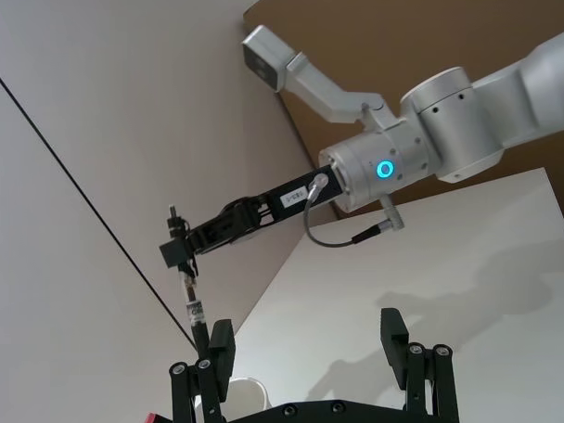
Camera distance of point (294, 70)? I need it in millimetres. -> 296
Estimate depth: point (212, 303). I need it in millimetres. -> 614
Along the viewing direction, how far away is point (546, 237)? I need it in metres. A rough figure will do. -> 0.51
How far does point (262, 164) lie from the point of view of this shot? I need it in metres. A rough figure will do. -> 0.80
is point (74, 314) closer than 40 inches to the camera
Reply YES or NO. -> YES
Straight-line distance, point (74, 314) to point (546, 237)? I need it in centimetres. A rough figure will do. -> 63
